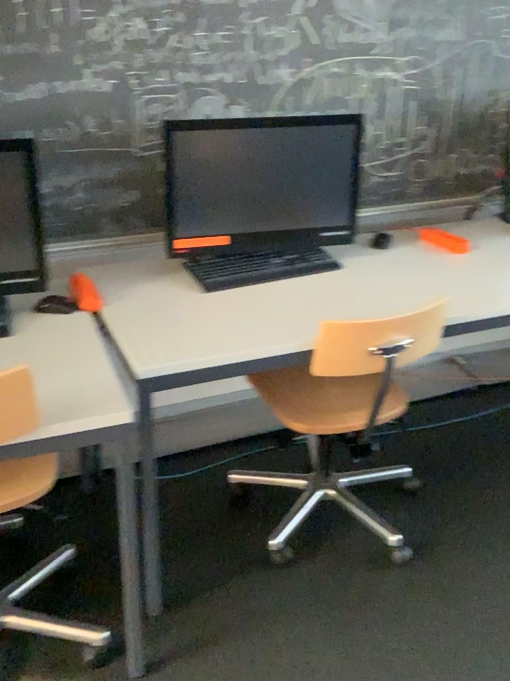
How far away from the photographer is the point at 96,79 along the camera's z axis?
227cm

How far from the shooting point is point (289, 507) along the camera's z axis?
2.53 m

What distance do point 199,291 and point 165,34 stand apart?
0.75m

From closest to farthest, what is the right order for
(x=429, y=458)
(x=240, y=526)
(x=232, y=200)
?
1. (x=232, y=200)
2. (x=240, y=526)
3. (x=429, y=458)

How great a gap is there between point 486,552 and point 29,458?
1.36m

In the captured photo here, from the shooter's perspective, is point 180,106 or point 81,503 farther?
point 81,503

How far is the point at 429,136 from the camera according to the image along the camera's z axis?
276 centimetres

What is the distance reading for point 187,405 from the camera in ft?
9.81

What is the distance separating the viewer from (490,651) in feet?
6.63

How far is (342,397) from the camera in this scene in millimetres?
2228

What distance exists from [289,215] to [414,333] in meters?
0.58

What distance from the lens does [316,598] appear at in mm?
2190

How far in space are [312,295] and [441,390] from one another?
1.21 meters

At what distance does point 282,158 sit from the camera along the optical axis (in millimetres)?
2287

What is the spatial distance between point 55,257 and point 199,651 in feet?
3.83

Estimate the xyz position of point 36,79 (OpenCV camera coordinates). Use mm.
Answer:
(-606, -722, 2208)

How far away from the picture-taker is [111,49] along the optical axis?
225cm

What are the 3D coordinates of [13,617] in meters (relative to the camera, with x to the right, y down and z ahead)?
(-0.61, 0.70, 2.08)

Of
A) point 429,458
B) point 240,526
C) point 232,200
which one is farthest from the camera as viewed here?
point 429,458

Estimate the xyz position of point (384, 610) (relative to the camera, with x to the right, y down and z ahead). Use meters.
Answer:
(0.34, 0.71, 2.15)

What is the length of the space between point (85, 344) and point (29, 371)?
185 mm

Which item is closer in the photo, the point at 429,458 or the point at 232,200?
the point at 232,200
